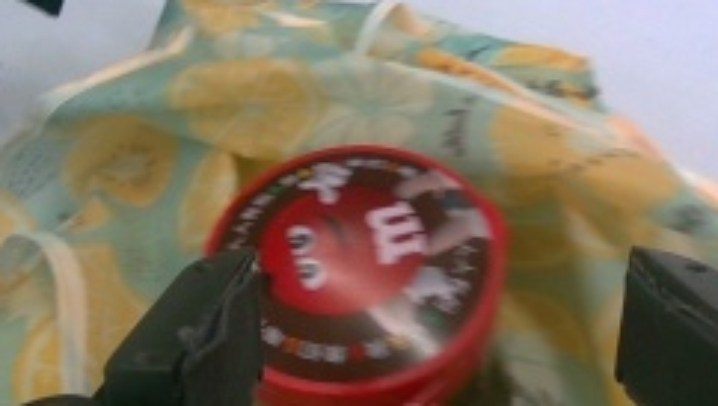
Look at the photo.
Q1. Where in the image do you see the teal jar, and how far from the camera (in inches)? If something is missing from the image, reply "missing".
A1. missing

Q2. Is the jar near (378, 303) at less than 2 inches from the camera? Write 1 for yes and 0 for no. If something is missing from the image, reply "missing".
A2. 0

